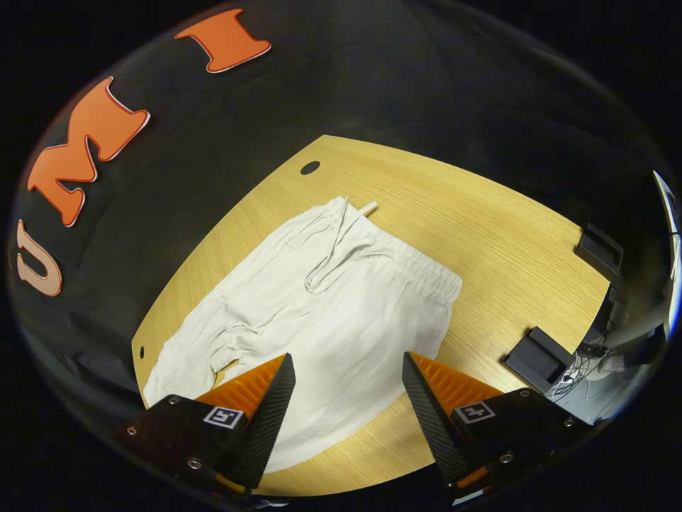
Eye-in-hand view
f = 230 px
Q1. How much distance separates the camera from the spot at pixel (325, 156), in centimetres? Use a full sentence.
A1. The camera is separated from the spot at pixel (325, 156) by 49.4 cm.

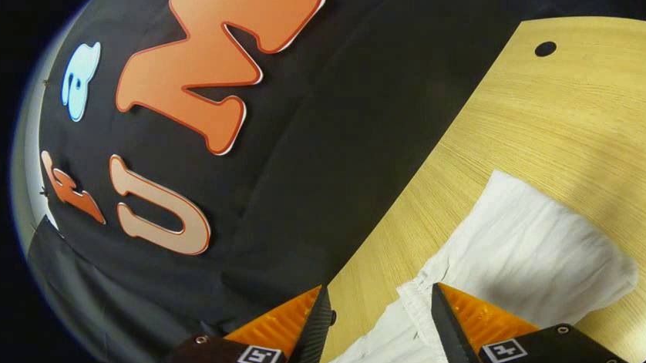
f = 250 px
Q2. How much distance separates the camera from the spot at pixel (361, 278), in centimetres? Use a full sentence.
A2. The camera is separated from the spot at pixel (361, 278) by 69.1 cm.

